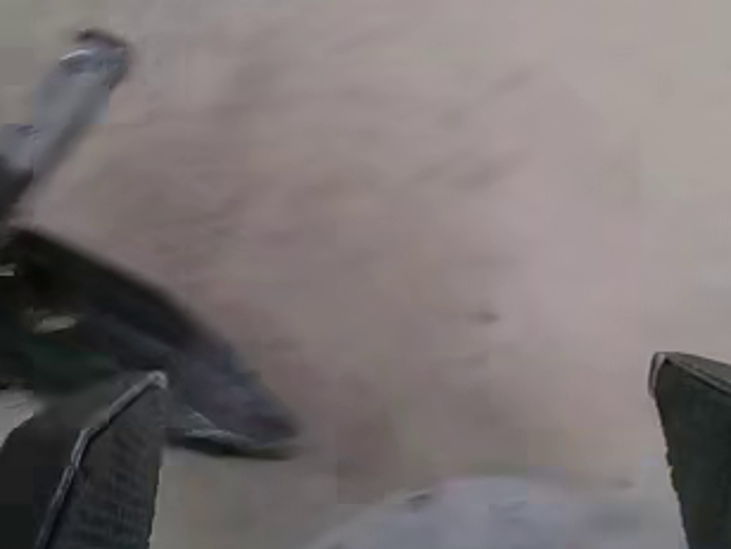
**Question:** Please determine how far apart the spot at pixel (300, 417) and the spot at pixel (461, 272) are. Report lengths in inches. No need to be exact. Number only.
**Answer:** 2

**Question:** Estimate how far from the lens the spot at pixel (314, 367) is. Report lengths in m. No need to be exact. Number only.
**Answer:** 0.23

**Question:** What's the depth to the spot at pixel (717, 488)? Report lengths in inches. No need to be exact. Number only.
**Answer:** 3

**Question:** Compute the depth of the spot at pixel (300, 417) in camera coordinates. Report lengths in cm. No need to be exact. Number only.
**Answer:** 23

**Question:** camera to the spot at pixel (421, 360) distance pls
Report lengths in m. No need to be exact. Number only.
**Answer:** 0.23

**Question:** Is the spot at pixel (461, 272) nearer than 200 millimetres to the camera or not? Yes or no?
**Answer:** no

